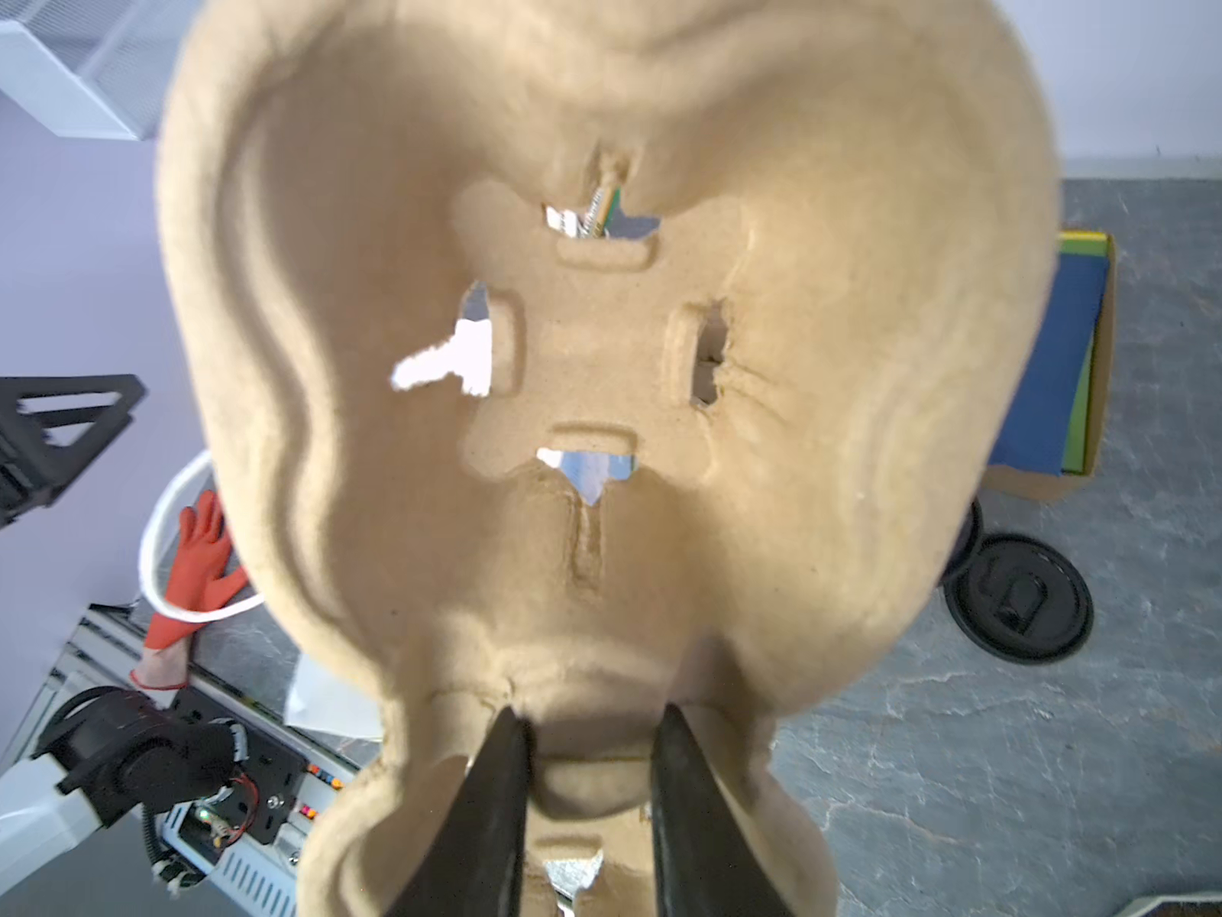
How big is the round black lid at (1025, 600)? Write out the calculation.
Physical size: about 8.6 cm
Edge pixels: (985, 648), (1063, 556)
Size in the image = sqrt((1063 - 985)^2 + (648 - 556)^2) = 121 px
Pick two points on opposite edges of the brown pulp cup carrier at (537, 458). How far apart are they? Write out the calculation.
Physical size: about 10.1 cm
Edge pixels: (211, 458), (987, 458)
Size in the image = 987 - 211 = 776 px
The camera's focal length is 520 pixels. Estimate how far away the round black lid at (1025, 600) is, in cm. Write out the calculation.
Depth = focal length * physical size / size in the image = 520 * 8.6 / 121 = 37.0 cm
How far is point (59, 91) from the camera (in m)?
0.475
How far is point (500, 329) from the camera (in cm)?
9.3
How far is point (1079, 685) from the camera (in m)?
0.362
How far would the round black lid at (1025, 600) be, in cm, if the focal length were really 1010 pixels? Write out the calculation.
Depth = focal length * physical size / size in the image = 1010 * 8.6 / 121 = 71.8 cm
